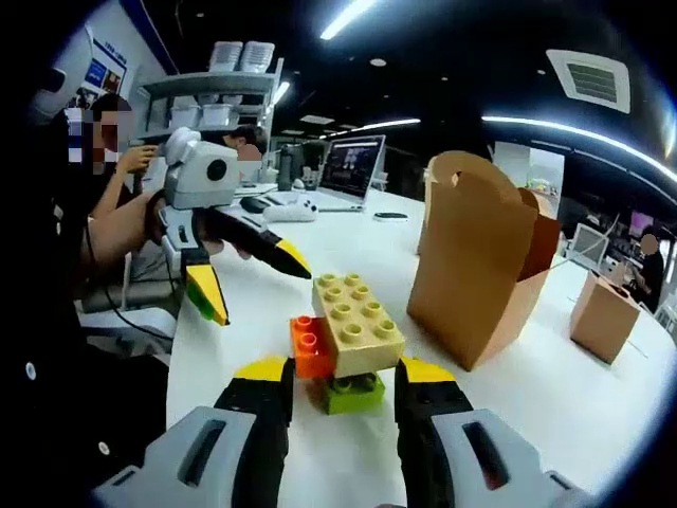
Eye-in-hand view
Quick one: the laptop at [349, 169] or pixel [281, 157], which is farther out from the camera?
Pixel [281, 157]
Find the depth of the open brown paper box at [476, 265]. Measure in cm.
About 13.6cm
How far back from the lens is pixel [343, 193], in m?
About 0.785m
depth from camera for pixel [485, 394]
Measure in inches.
About 4.6in
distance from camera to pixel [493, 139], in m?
About 3.912m
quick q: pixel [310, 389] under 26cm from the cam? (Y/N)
Y
